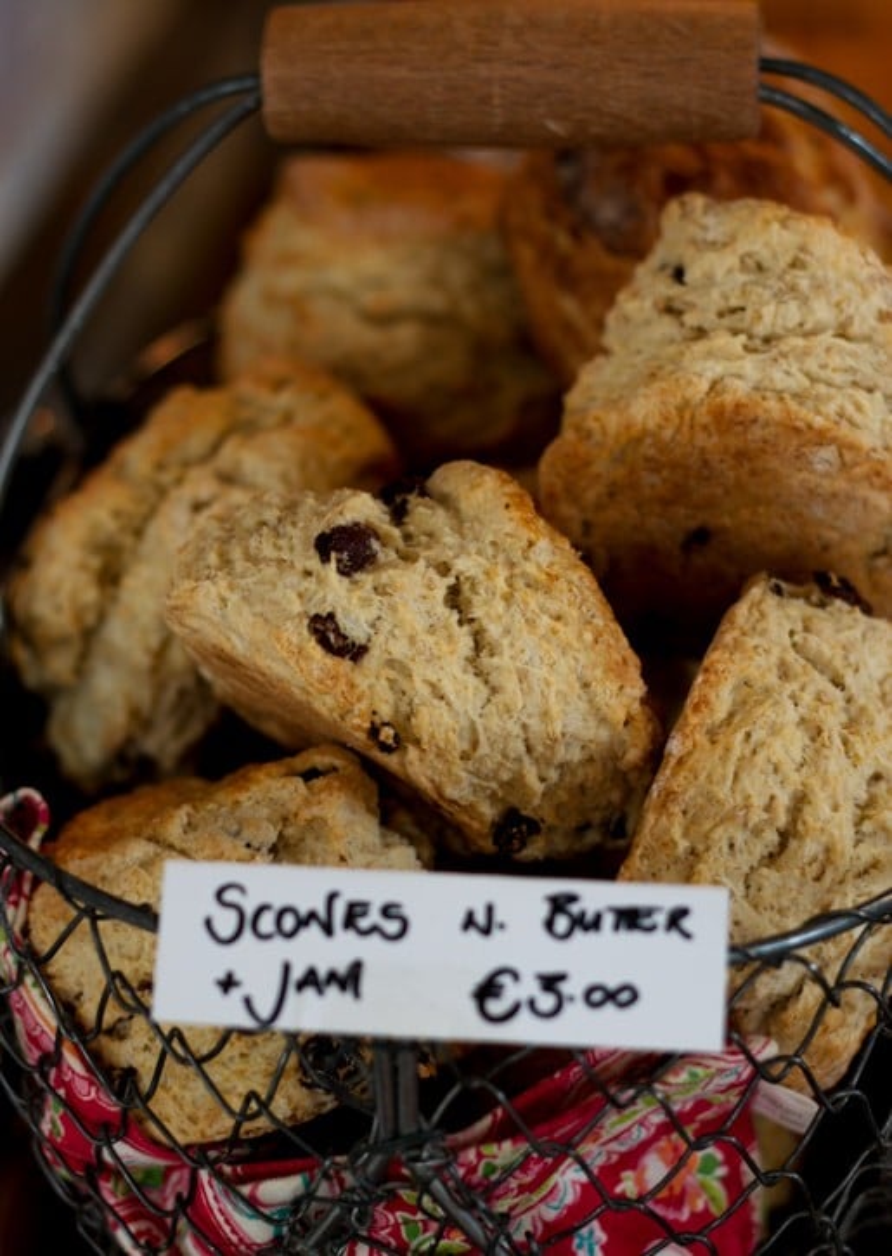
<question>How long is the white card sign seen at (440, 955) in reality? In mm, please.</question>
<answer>73 mm.</answer>
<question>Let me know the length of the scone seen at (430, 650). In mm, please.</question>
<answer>75 mm.</answer>
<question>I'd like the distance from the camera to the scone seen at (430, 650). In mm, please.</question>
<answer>313 mm.</answer>
